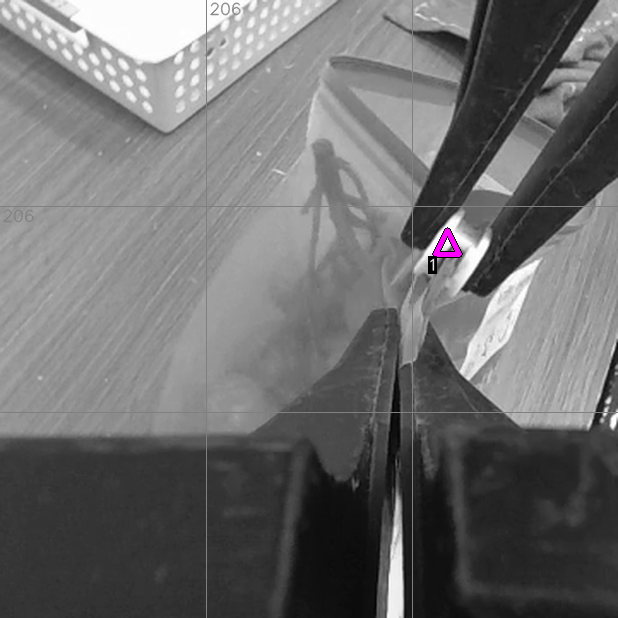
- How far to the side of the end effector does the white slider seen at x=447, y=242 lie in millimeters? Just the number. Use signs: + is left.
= -11
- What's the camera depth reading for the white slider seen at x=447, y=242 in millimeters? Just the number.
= 127
